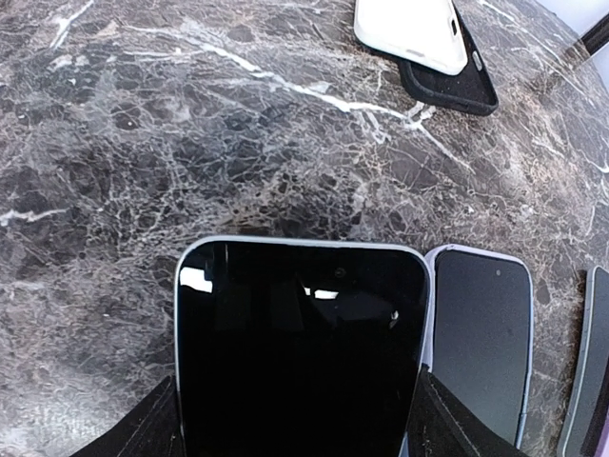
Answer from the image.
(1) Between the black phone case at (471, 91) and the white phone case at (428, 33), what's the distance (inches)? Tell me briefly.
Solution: ~1.9 in
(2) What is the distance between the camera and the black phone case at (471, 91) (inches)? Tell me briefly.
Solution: 7.2 in or so.
